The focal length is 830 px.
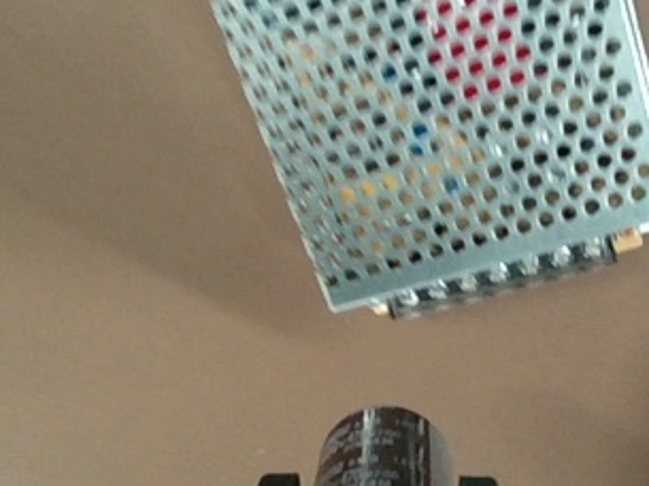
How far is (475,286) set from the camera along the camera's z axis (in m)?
0.238

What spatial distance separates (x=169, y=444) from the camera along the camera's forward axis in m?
0.301

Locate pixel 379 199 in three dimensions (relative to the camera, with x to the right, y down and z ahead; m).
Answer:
(0.015, -0.011, 0.212)

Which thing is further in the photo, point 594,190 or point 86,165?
point 86,165

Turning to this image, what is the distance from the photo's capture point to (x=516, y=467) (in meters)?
0.275

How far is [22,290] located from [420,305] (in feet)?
0.455

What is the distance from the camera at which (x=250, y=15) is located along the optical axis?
204 mm

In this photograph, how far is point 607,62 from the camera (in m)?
0.187

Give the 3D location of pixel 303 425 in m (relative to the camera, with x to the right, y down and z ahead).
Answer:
(-0.007, 0.063, 0.287)

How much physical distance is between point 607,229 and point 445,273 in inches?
1.70

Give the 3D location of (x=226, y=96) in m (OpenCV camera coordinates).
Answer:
(-0.029, -0.044, 0.254)

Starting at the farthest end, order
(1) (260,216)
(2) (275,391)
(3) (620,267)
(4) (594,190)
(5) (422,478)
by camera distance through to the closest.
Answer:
(2) (275,391) → (1) (260,216) → (3) (620,267) → (4) (594,190) → (5) (422,478)

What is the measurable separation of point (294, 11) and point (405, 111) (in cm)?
3.6

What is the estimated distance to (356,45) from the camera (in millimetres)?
201

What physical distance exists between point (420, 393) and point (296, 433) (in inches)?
1.84

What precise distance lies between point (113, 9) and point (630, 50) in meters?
0.151

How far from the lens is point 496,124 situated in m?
0.198

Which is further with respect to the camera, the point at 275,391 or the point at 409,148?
the point at 275,391

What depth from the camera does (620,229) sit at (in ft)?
0.655

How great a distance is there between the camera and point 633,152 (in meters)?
0.195

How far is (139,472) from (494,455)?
0.129 meters

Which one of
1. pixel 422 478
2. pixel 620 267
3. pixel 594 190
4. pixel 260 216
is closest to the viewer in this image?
pixel 422 478

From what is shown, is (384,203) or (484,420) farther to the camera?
(484,420)
